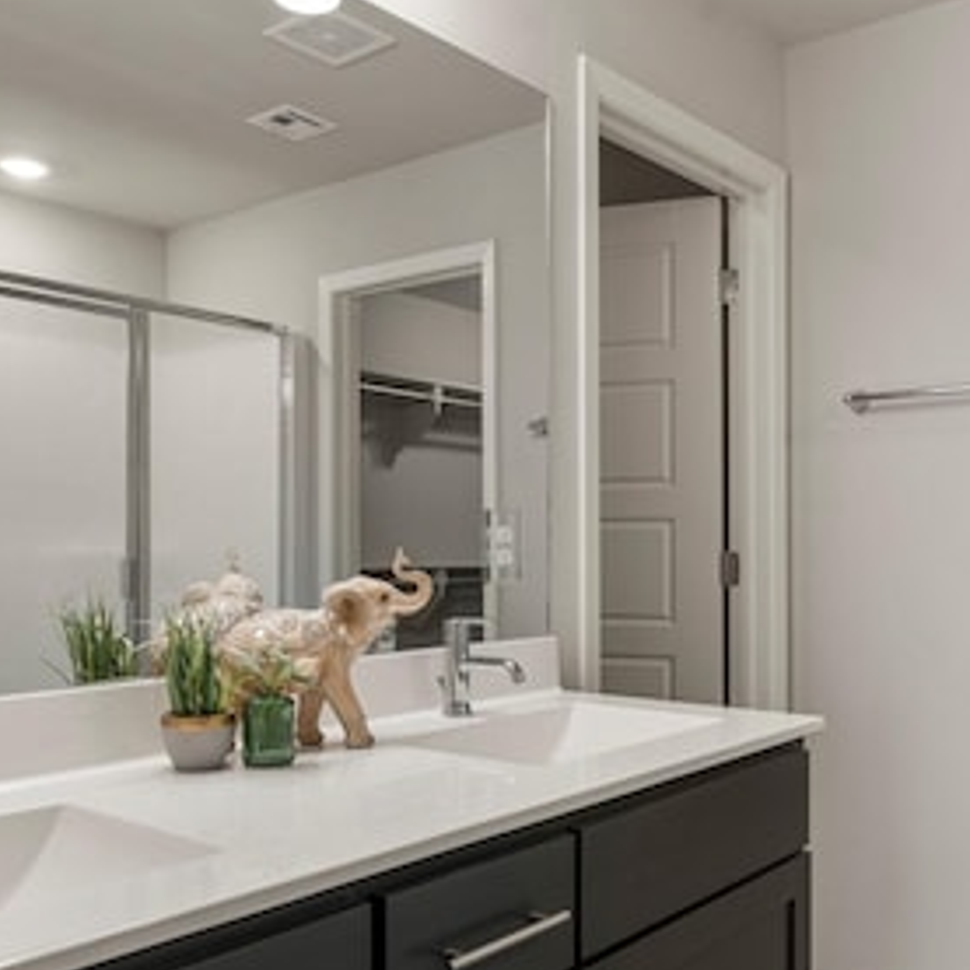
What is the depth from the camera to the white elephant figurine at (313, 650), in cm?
152.2
